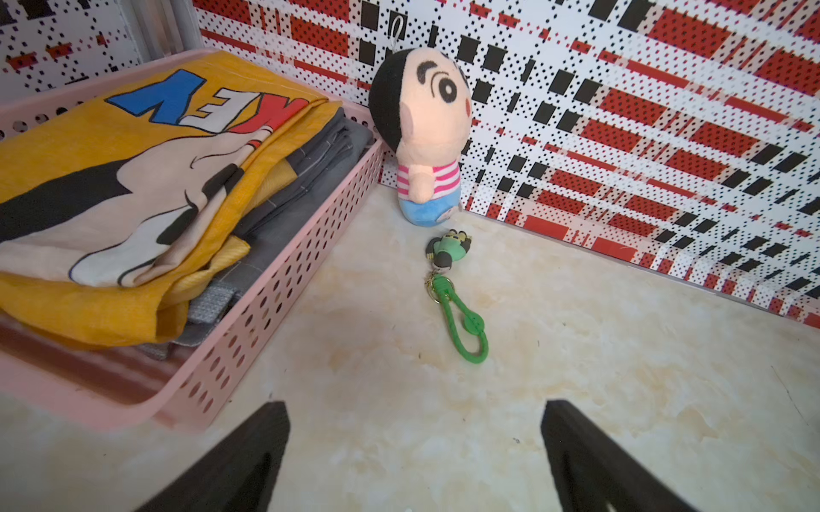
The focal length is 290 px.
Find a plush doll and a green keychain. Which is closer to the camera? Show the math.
Plush doll: at (420, 91), depth ≈ 25.4 cm
Green keychain: at (448, 248), depth ≈ 32.7 cm
Comparison: 25.4 < 32.7
Answer: plush doll
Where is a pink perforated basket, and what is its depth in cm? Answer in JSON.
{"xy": [103, 404], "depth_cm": 12.4}
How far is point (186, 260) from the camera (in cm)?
18.1
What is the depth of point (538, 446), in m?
0.238
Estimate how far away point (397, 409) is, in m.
0.231
